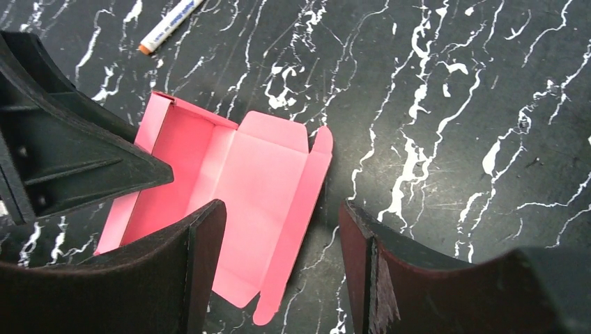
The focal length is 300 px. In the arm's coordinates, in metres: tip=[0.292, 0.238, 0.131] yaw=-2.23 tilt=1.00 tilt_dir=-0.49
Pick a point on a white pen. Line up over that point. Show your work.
White pen: at (159, 30)
Spot straight below the gripper: (316, 203)
Offset right in the picture ≈ -0.154 m
Offset up in the picture ≈ 0.172 m
Picture right, in the arm's axes = (cos(yaw), sin(yaw)) = (cos(-2.23), sin(-2.23)) = (-0.612, -0.790)
Picture up, in the arm's axes = (-sin(yaw), cos(yaw)) = (0.790, -0.612)
Move = offset right × picture right + offset up × picture up = -0.154 × (-0.612, -0.790) + 0.172 × (0.790, -0.612) = (0.230, 0.016) m
New position = tip + move = (0.292, 0.238) + (0.230, 0.016) = (0.522, 0.254) m
Length of the move = √(0.230² + 0.016²) = 0.231 m
Lined up before the move (within 0.02 m)? 0.231 ≥ 0.02, so no
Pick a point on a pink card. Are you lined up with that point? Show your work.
Pink card: at (247, 165)
Spot straight below the gripper: (316, 203)
Offset right in the picture ≈ -0.065 m
Offset up in the picture ≈ 0.036 m
Picture right, in the arm's axes = (cos(yaw), sin(yaw)) = (cos(-2.23), sin(-2.23)) = (-0.612, -0.790)
Picture up, in the arm's axes = (-sin(yaw), cos(yaw)) = (0.790, -0.612)
Move = offset right × picture right + offset up × picture up = -0.065 × (-0.612, -0.790) + 0.036 × (0.790, -0.612) = (0.068, 0.029) m
New position = tip + move = (0.292, 0.238) + (0.068, 0.029) = (0.360, 0.267) m
Length of the move = √(0.068² + 0.029²) = 0.074 m
Lined up (within 0.02 m)? 0.074 ≥ 0.02, so no
